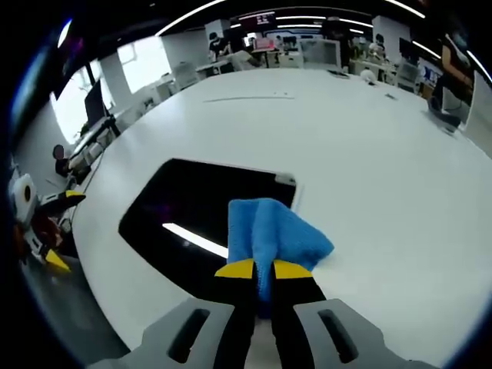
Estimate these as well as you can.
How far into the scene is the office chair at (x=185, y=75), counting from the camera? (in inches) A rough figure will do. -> 104 in
